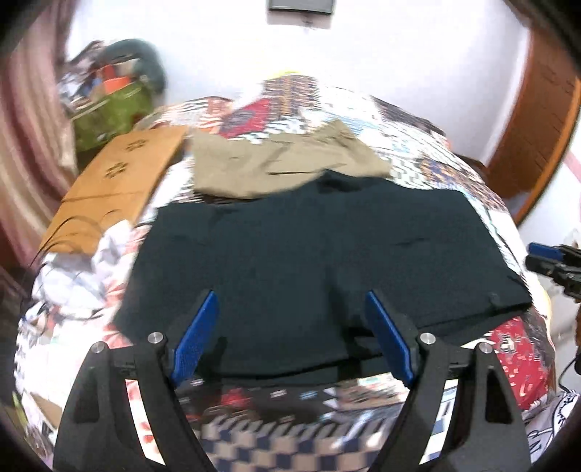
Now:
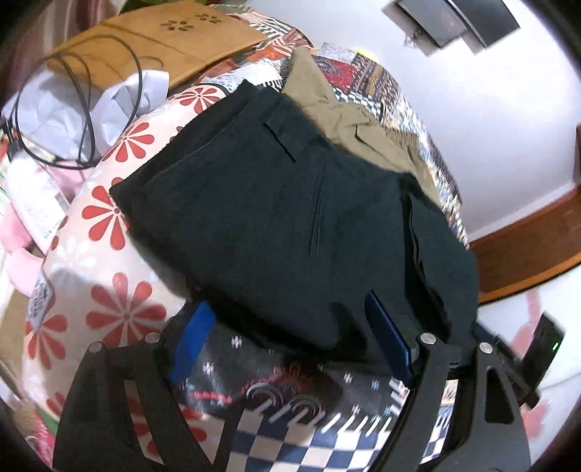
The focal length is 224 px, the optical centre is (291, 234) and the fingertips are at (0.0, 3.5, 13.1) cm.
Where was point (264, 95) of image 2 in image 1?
[167, 214]
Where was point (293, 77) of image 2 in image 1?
[198, 165]
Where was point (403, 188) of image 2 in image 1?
[325, 190]
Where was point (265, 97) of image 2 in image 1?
[168, 216]
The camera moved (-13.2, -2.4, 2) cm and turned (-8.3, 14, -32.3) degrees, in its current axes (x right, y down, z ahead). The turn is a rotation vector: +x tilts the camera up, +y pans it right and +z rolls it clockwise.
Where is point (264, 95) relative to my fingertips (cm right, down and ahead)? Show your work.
In image 1: (167, 214)
Lens distortion: too large to triangulate
Estimated depth ~ 17.4 cm
Right of the camera ~ -2.4 cm
Down from the camera ~ -12.6 cm
Offset = (right, down, depth) - fingertips = (-2.4, -12.6, 17.4) - (0.0, 3.5, 13.1) = (-2.4, -16.1, 4.3) cm
Between the fingers? no
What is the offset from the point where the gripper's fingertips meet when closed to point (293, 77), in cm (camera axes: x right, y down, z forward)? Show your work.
In image 1: (198, 165)
Lens distortion: too large to triangulate
Estimated depth ~ 24.2 cm
Right of the camera ~ 0.3 cm
Down from the camera ~ -20.6 cm
Offset = (right, down, depth) - fingertips = (0.3, -20.6, 24.2) - (0.0, 3.5, 13.1) = (0.3, -24.1, 11.1) cm
Between the fingers? no
